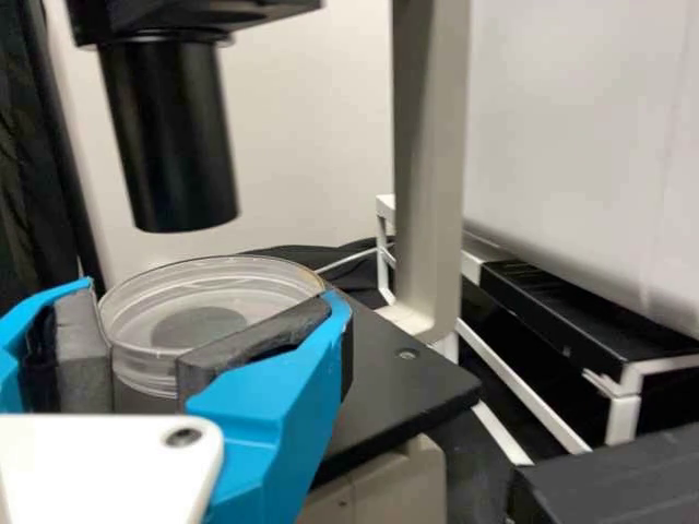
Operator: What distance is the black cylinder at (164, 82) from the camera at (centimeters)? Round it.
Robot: The depth is 18 cm.
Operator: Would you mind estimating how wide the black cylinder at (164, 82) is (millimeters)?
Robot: Just about 41 mm.
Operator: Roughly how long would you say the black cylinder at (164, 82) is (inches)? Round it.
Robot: 3 in.
